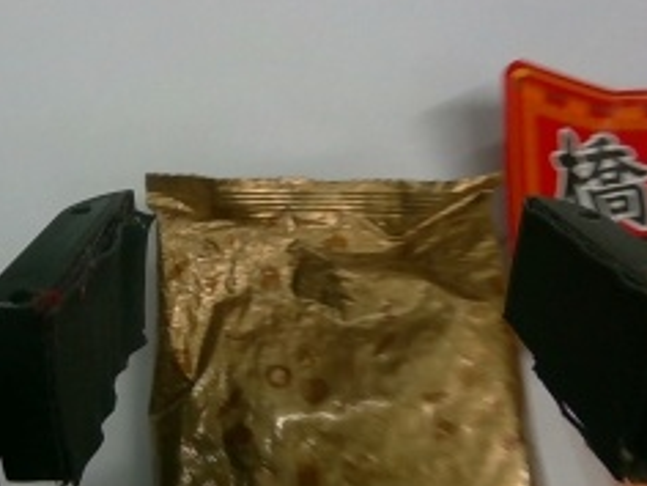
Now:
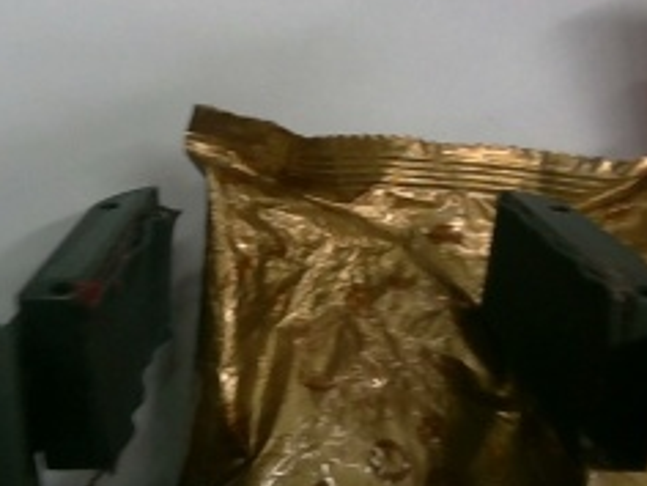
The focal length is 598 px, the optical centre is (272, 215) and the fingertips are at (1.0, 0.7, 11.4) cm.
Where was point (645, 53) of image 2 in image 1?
[485, 128]
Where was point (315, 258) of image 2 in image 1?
[238, 262]
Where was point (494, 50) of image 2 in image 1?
[378, 131]
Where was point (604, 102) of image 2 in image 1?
[457, 162]
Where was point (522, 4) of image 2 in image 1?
[398, 100]
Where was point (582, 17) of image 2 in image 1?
[442, 106]
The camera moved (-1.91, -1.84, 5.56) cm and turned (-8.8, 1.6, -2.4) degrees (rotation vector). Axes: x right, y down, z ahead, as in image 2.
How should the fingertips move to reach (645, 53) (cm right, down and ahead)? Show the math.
In image 1: (485, 128)
Lens distortion: small
With the camera's turn undone = (485, 128) rotated by (8.8, -1.6, 2.4) degrees = (479, 42)
Parallax in x = 479 - 645 = -166 px
Pixels from centre = 479 - 272 = 207 px
Depth = (focal length · move right - pixels from centre · move ahead) / parallax = (598 · (-1.91) - 207 · 5.56) / (-166) = (-1142.18 - 1150.92) / (-166) = -2293.1 / (-166) = 13.8 cm
Right of the camera = (x - centre x) · depth / focal length = (645 - 272) · 13.8 / 598 = 8.6 cm
Down from the camera = (y - centre y) · depth / focal length = (53 - 215) · 13.8 / 598 = -3.7 cm
Offset = (right, down, depth) - fingertips = (8.6, -3.7, 13.8) - (1.0, 0.7, 11.4) = (7.6, -4.4, 2.4) cm
Between the fingers? no
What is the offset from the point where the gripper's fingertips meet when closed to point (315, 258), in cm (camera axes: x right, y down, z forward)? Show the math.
In image 1: (238, 262)
Lens distortion: small
With the camera's turn undone = (238, 262) rotated by (8.8, -1.6, 2.4) degrees = (221, 168)
Parallax in x = 221 - 315 = -94 px
Pixels from centre = 221 - 272 = -51 px
Depth = (focal length · move right - pixels from centre · move ahead) / parallax = (598 · (-1.91) - (-51) · 5.56) / (-94) = (-1142.18 - (-283.56)) / (-94) = -858.62 / (-94) = 9.1 cm
Right of the camera = (x - centre x) · depth / focal length = (315 - 272) · 9.1 / 598 = 0.7 cm
Down from the camera = (y - centre y) · depth / focal length = (258 - 215) · 9.1 / 598 = 0.7 cm
Offset = (right, down, depth) - fingertips = (0.7, 0.7, 9.1) - (1.0, 0.7, 11.4) = (-0.3, 0.0, -2.3) cm
Between the fingers? yes
